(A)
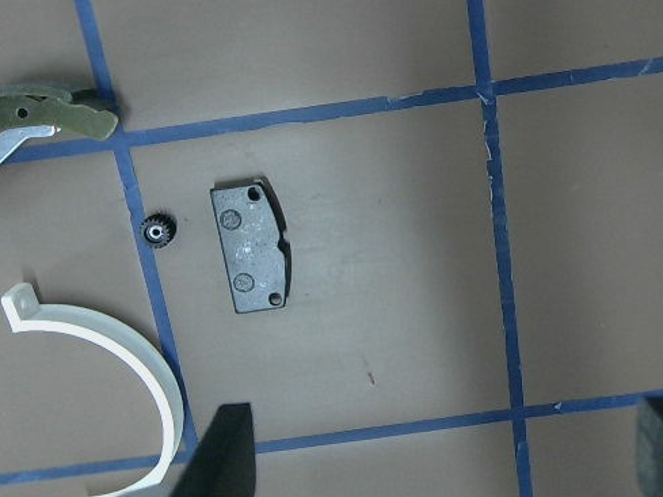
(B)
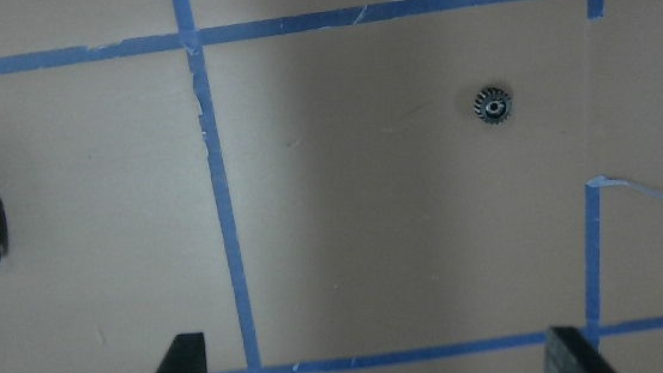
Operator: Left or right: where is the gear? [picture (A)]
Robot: left
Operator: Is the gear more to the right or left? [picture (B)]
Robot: right
